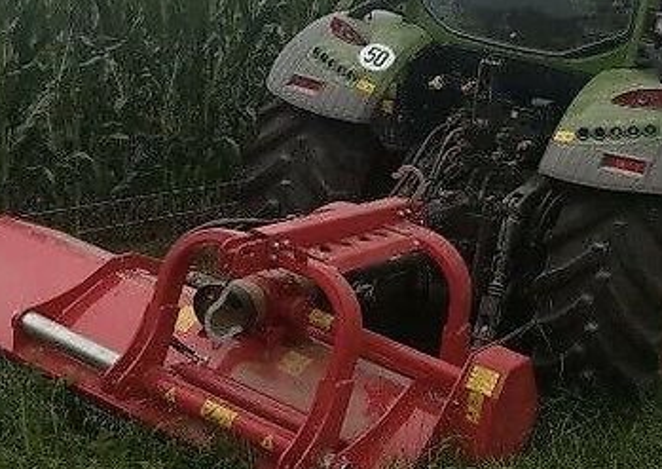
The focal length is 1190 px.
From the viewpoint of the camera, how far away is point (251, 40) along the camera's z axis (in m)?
6.37

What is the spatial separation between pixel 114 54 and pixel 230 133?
0.77m

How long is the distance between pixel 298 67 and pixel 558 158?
1189mm

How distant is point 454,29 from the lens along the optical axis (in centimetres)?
450

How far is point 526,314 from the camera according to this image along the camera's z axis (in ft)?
13.2

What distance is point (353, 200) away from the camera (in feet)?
14.4

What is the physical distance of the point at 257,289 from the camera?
315 cm

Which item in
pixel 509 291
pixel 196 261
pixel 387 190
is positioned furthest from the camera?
pixel 387 190

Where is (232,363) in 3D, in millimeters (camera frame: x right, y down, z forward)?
(-267, 349, 3290)

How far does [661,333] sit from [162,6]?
3.23 metres

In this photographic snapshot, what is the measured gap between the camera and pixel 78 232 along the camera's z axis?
18.8ft

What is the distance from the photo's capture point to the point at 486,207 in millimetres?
3944

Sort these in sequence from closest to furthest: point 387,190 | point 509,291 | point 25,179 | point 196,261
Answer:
point 196,261, point 509,291, point 387,190, point 25,179

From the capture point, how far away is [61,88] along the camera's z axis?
18.0 ft

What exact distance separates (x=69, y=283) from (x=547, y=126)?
69.6 inches

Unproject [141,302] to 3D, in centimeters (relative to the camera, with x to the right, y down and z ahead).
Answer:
(-57, 20, 364)

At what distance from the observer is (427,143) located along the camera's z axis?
4213 millimetres

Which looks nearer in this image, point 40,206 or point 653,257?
point 653,257

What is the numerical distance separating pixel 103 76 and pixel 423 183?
2.22m

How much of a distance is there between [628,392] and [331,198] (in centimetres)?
129

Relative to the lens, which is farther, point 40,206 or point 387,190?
point 40,206

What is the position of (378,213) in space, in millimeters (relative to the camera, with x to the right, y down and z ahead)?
(140, -62, 3492)

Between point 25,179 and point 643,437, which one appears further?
point 25,179
